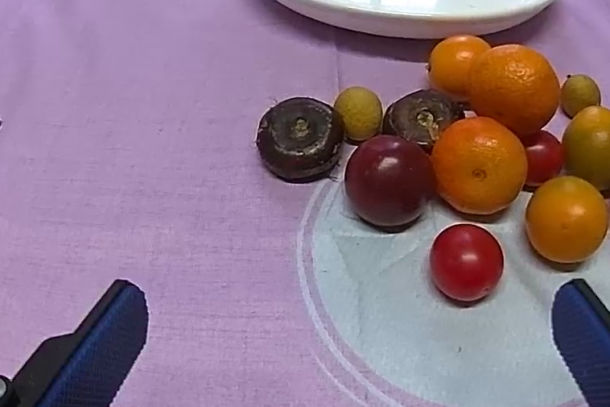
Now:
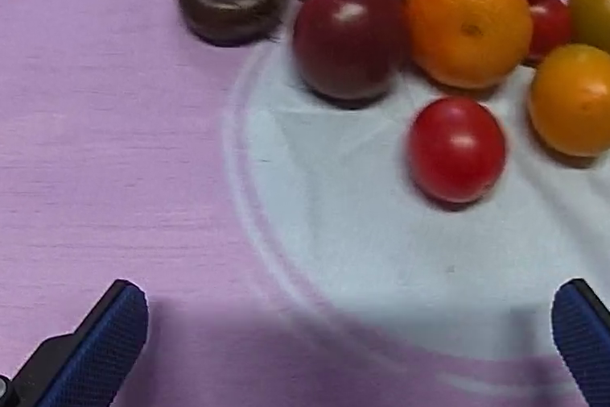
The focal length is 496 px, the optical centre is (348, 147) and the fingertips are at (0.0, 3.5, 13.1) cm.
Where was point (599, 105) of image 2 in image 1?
[576, 225]
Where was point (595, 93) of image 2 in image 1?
[573, 216]
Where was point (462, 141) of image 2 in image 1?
[470, 257]
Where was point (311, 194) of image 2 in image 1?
[358, 297]
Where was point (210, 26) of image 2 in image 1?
[284, 167]
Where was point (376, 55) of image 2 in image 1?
[408, 193]
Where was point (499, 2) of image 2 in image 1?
[500, 150]
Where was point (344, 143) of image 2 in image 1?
[384, 259]
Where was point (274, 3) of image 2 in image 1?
[332, 151]
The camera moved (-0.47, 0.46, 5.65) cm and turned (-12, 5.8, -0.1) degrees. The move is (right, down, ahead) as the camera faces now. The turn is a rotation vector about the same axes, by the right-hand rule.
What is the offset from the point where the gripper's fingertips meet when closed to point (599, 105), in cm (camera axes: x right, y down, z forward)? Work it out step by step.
Same point in image 1: (576, 225)
Lens distortion: noticeable, but triangulation still works here
With the camera's turn undone = (576, 225) rotated by (12, -5.8, 0.1) degrees = (516, 120)
Disparity in x = 516 − 599 = -83 px
Pixels from centre = 516 − 348 = 168 px
Depth = (focal length × move right − pixels from centre × move ahead) / disparity = (496 × (-0.47) − 168 × 5.65) / (-83) = (-233.12 − 949.2) / (-83) = -1182.32 / (-83) = 14.2 cm
Right of the camera ≈ 8.0 cm
Down from the camera ≈ -1.3 cm
From the fingertips = (right, down, depth) − fingertips = (8.0, -1.3, 14.2) − (0.0, 3.5, 13.1) = (8.0, -4.8, 1.1) cm
Between the fingers? no
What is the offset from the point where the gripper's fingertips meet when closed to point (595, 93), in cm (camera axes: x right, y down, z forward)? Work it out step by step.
Same point in image 1: (573, 216)
Lens distortion: noticeable, but triangulation still works here
With the camera's turn undone = (573, 216) rotated by (12, -5.8, 0.1) degrees = (513, 111)
Disparity in x = 513 − 595 = -82 px
Pixels from centre = 513 − 348 = 165 px
Depth = (focal length × move right − pixels from centre × move ahead) / disparity = (496 × (-0.47) − 165 × 5.65) / (-82) = (-233.12 − 932.25) / (-82) = -1165.37 / (-82) = 14.2 cm
Right of the camera ≈ 7.8 cm
Down from the camera ≈ -1.7 cm
From the fingertips = (right, down, depth) − fingertips = (7.8, -1.7, 14.2) − (0.0, 3.5, 13.1) = (7.8, -5.2, 1.1) cm
Between the fingers? no
